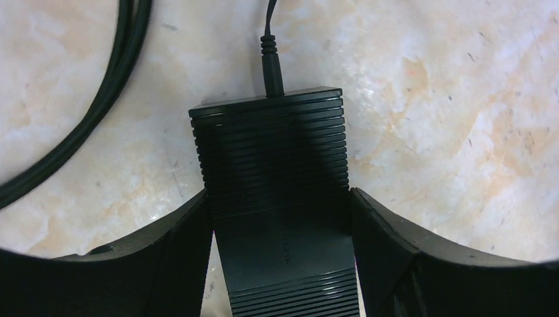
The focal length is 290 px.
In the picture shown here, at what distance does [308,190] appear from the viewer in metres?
0.131

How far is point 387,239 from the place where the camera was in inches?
3.46

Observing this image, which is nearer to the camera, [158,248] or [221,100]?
[158,248]

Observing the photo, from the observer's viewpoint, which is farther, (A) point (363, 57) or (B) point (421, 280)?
(A) point (363, 57)

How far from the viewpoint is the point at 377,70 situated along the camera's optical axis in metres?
0.147

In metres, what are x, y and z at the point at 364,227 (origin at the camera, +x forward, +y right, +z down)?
(0.112, 0.033, 0.027)

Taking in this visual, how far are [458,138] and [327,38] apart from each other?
0.302 ft

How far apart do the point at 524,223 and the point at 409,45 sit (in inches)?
5.27

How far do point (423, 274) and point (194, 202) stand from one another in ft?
0.292

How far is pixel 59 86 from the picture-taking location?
0.140 meters

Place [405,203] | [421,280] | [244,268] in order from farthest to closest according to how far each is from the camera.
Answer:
1. [405,203]
2. [244,268]
3. [421,280]

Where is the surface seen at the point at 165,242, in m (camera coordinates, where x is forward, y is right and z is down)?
(0.081, -0.032, 0.024)

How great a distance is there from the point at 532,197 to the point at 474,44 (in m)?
0.101

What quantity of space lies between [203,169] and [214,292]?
9.0 cm

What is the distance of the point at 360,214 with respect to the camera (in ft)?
0.387

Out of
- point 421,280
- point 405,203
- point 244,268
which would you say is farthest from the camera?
point 405,203

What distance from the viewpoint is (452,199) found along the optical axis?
167 mm

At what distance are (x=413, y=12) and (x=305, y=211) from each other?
0.112m

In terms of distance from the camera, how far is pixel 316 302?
14.4 cm

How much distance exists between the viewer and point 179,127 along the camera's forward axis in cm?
14.8

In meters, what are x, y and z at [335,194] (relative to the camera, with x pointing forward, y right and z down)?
(0.133, 0.026, 0.016)

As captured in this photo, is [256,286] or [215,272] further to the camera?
[215,272]

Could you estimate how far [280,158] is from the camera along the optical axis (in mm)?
126
